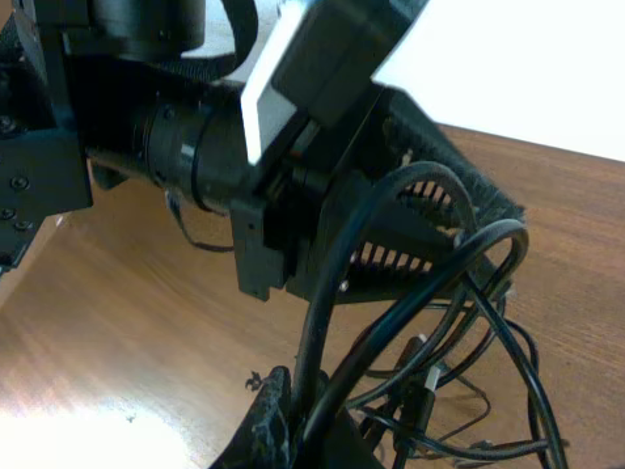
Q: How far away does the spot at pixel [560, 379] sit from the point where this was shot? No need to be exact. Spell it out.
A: forty-five centimetres
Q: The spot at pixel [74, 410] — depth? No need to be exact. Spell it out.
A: sixty-six centimetres
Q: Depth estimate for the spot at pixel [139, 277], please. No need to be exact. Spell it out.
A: seventy-three centimetres
